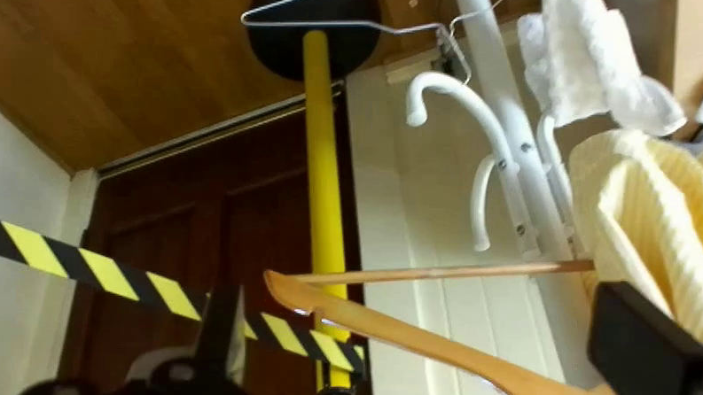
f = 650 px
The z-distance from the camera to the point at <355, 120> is 1.77 m.
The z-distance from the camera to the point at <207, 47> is 1.73 m.
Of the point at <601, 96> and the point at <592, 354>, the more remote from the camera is the point at <601, 96>.
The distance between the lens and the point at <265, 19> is 1.65 m.
